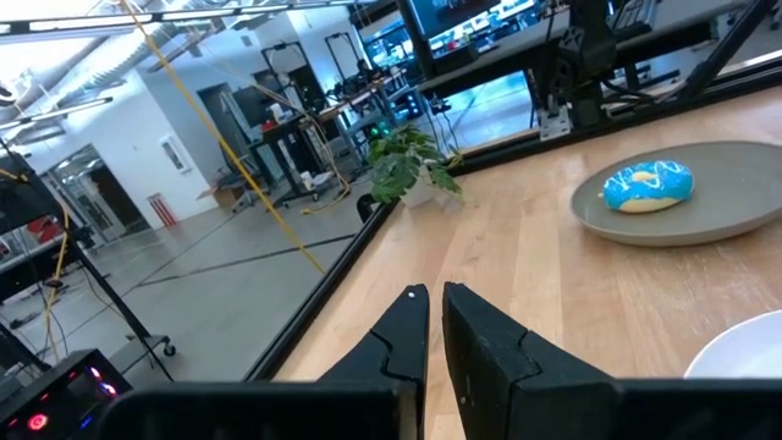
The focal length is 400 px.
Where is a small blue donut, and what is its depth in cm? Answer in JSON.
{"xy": [650, 185], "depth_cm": 39.7}
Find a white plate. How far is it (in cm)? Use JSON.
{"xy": [742, 355], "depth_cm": 23.1}
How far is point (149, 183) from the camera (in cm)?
519.3
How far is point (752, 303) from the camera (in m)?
0.274
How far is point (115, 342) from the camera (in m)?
2.791
